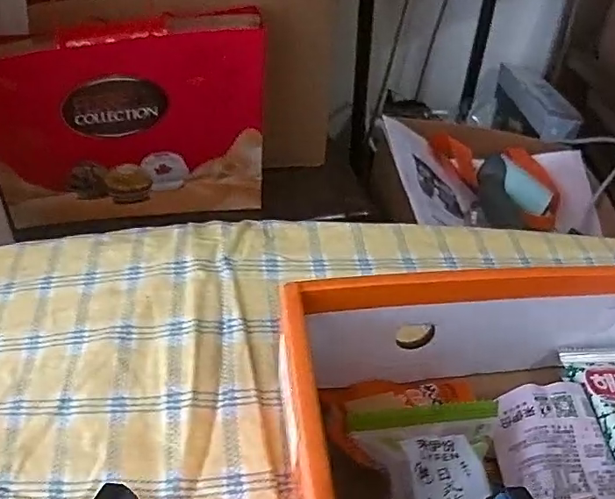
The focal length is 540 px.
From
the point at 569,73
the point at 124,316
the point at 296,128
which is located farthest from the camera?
the point at 569,73

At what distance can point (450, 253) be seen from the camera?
0.35 meters

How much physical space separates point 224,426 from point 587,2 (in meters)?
1.02

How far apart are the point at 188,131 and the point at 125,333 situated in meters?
0.34

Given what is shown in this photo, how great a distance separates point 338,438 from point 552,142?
715mm

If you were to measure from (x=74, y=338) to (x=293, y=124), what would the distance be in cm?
46.4

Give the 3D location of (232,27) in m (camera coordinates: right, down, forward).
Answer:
(-0.072, -0.221, 0.501)

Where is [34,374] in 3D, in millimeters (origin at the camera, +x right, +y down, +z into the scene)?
(-145, 61, 256)

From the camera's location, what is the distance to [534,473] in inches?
7.70

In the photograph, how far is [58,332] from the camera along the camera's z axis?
0.28 meters

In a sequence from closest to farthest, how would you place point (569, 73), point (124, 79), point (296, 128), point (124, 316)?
point (124, 316)
point (124, 79)
point (296, 128)
point (569, 73)

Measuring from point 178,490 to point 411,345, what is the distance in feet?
0.41

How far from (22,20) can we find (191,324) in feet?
1.52

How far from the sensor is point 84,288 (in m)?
0.30

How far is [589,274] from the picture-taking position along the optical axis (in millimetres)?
236

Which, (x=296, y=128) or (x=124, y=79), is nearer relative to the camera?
(x=124, y=79)

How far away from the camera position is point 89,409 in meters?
0.24

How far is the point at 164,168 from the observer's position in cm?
59.1

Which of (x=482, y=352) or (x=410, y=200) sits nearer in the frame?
(x=482, y=352)

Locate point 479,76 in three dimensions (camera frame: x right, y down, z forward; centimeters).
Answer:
(32.9, -34.8, 99.1)

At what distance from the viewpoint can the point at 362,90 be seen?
857 millimetres

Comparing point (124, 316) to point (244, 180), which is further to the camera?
point (244, 180)

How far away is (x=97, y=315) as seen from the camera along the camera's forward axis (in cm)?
28.8
